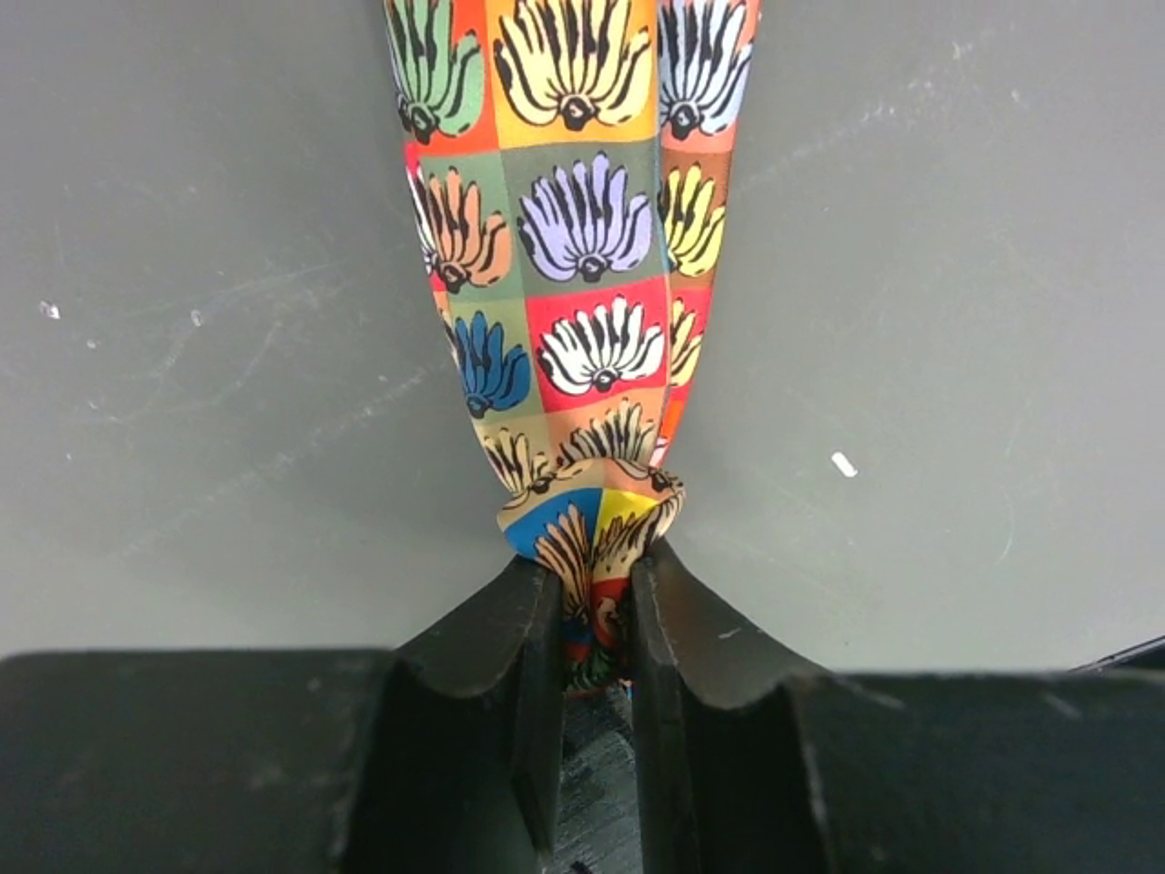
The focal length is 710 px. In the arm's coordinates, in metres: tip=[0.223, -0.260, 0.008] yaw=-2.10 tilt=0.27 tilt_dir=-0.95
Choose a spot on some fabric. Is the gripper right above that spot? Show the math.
Fabric: pixel (568, 122)
Spot straight below the gripper: (596, 529)
Error right in the image ≈ -0.004 m
Error up in the image ≈ 0.082 m
Image right, in the arm's axes = (cos(yaw), sin(yaw)) = (cos(-2.10), sin(-2.10)) = (-0.505, -0.863)
Image up, in the arm's axes = (-sin(yaw), cos(yaw)) = (0.863, -0.505)
Move = error right × image right + error up × image up = -0.004 × (-0.505, -0.863) + 0.082 × (0.863, -0.505) = (0.073, -0.038) m
Goal = tip + move = (0.223, -0.260) + (0.073, -0.038) = (0.296, -0.298) m
Distance to move = √(0.073² + (-0.038)²) = 0.082 m
Lined up (within 0.02 m)? 0.082 ≥ 0.02, so no
